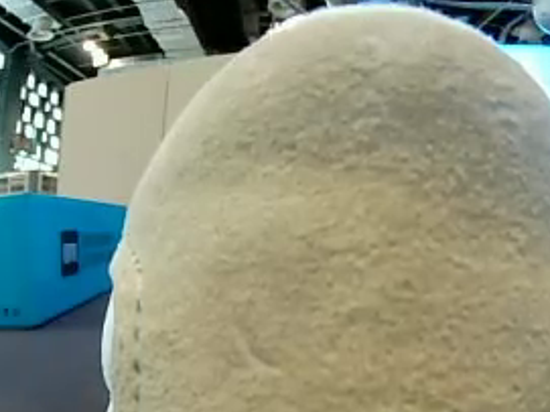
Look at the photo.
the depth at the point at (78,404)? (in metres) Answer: Maybe 0.212 m.
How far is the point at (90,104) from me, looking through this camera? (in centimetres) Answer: Estimated at 255.8 cm.
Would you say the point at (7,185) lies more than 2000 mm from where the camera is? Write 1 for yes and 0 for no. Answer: 1
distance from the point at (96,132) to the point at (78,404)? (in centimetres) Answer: About 261.0 cm, straight-line.
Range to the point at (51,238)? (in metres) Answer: 0.448 m.
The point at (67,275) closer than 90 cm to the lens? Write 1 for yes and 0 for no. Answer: 1
